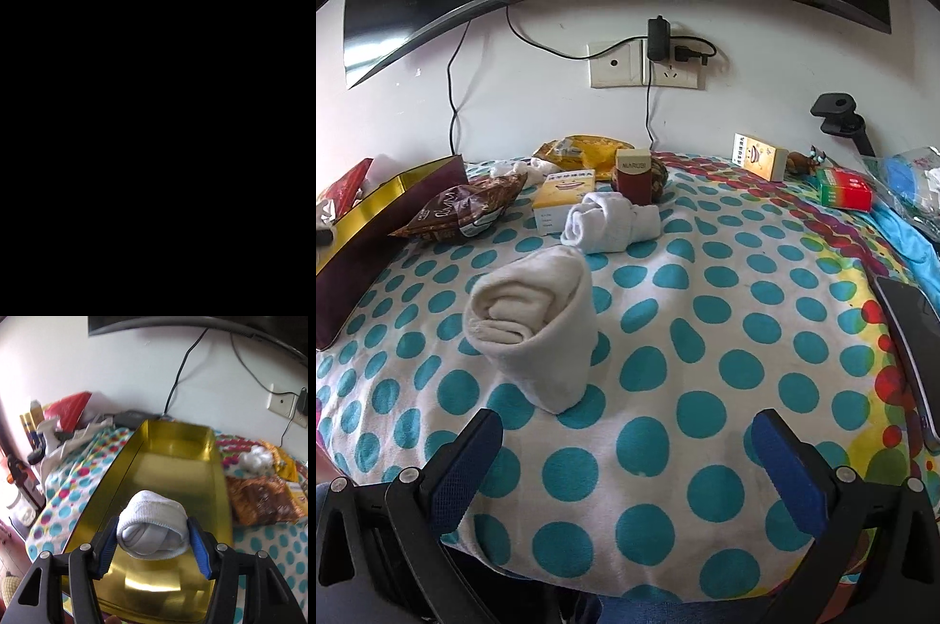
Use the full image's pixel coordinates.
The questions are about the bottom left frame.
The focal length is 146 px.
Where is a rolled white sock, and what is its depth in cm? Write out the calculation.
Pixel: (153, 527)
Opposite edges: (116, 527), (187, 522)
Apparent size = sqrt((187 - 116)**2 + (527 - 522)**2) = 71 px
Real size ~ 5.1 cm
Distance from the camera = focal length * real size / apparent size = 146 * 5.1 / 71 = 10.5 cm
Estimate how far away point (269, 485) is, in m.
0.186
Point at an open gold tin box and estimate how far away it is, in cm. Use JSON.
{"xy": [175, 458], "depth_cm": 29.5}
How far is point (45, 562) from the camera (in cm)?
5.3
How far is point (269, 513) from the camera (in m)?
0.153
